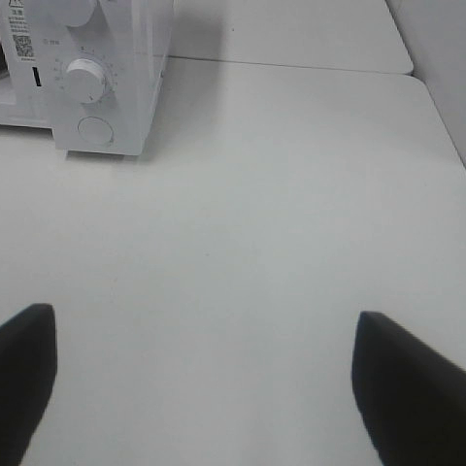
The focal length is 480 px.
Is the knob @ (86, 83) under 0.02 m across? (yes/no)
no
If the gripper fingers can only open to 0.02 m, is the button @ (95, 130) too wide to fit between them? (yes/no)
yes
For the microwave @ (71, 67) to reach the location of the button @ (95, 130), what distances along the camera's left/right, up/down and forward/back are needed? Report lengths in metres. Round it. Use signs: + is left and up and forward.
(-0.01, -0.05, +0.06)
